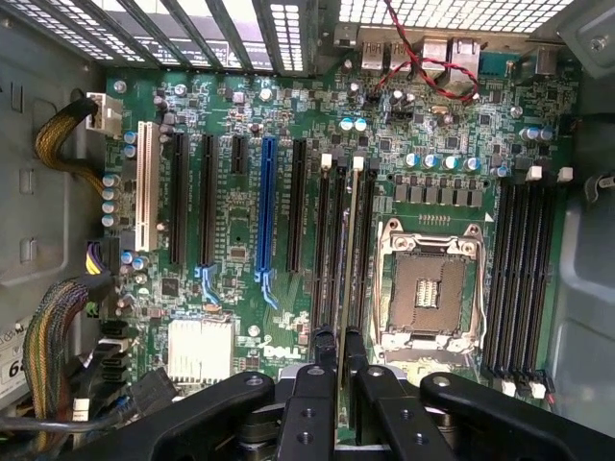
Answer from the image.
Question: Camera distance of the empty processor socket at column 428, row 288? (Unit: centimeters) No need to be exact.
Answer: about 26 centimeters

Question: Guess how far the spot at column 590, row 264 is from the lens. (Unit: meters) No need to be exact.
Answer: about 0.24 meters

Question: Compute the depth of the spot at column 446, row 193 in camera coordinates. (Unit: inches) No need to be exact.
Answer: about 10 inches

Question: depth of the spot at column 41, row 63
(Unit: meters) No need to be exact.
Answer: about 0.21 meters

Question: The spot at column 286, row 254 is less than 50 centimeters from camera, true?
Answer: yes

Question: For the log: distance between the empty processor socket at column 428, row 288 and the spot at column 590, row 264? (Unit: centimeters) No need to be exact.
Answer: about 10 centimeters

